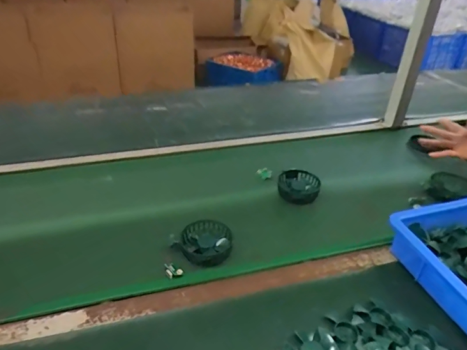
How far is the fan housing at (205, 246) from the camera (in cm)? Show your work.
Endpoints: (170, 245), (232, 245)
Physical size ≈ 10.7 cm
Size in pixels = 232 - 170 = 62 px
Focal length ≈ 390 px
Depth = focal length × physical size / size in pixels = 390 × 10.7 / 62 = 67.3 cm
